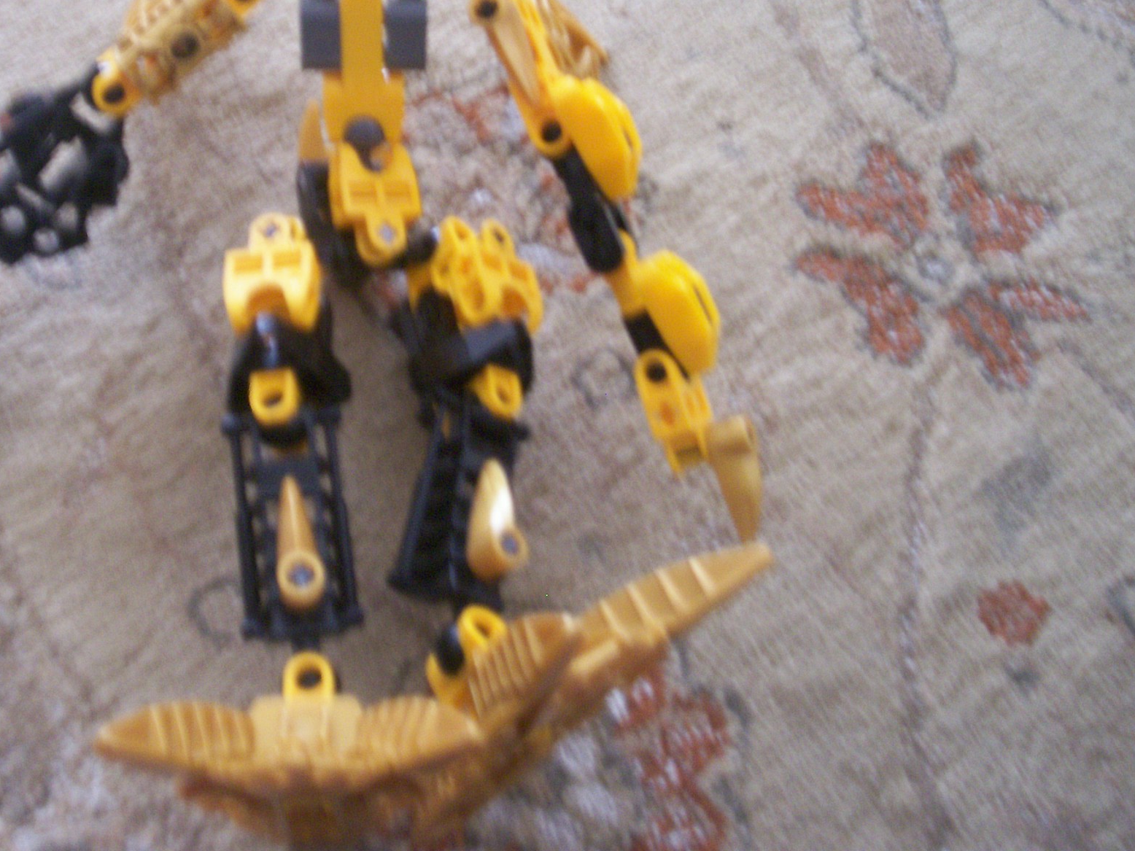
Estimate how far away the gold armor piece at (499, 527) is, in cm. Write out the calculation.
Opposite edges: (486, 461), (517, 569)
True size ≈ 1.9 cm
Size in pixels = √((517 − 486)² + (569 − 461)²) = 112 px
Focal length ≈ 1550 px
Distance from the camera = focal length × true size / size in pixels = 1550 × 1.9 / 112 = 26.3 cm
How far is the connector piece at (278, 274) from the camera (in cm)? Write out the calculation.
Opposite edges: (286, 214), (286, 322)
True size ≈ 2.1 cm
Size in pixels = 322 − 214 = 108 px
Distance from the camera = focal length × true size / size in pixels = 1550 × 2.1 / 108 = 30.1 cm
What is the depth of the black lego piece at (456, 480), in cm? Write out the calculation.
Opposite edges: (475, 397), (430, 600)
True size ≈ 3.6 cm
Size in pixels = √((475 − 430)² + (600 − 397)²) = 208 px
Distance from the camera = focal length × true size / size in pixels = 1550 × 3.6 / 208 = 26.8 cm
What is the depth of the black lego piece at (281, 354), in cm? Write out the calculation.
Opposite edges: (280, 318), (280, 442)
True size ≈ 2.3 cm
Size in pixels = 442 − 318 = 124 px
Distance from the camera = focal length × true size / size in pixels = 1550 × 2.3 / 124 = 28.7 cm
